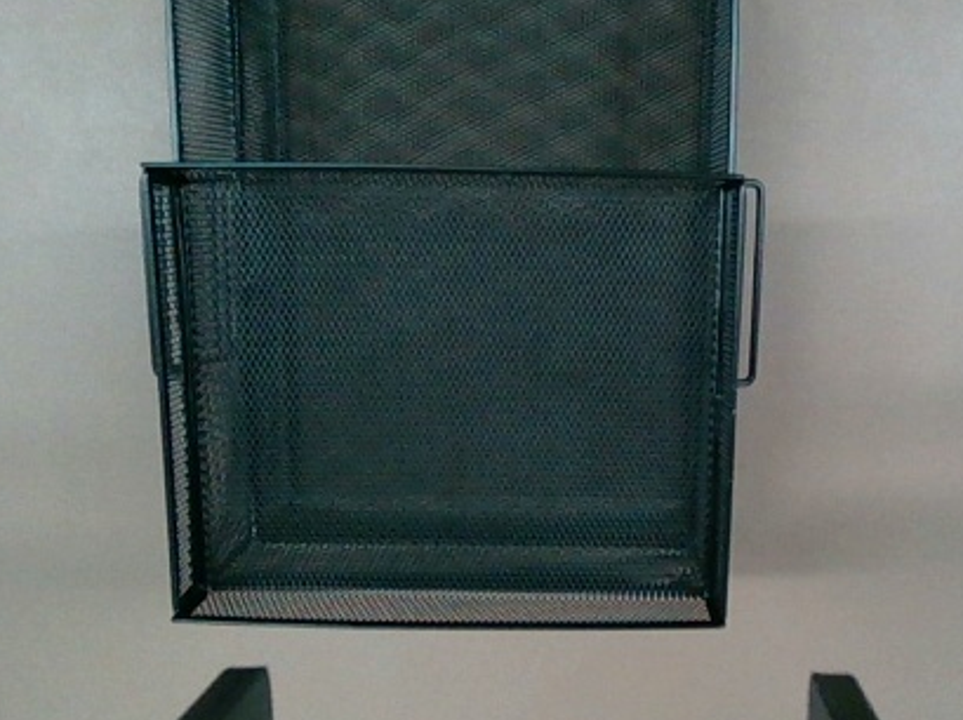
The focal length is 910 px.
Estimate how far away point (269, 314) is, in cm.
50.3
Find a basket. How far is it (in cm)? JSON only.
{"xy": [448, 220], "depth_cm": 51.6}
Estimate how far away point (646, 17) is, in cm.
50.5
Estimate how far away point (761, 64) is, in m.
0.51
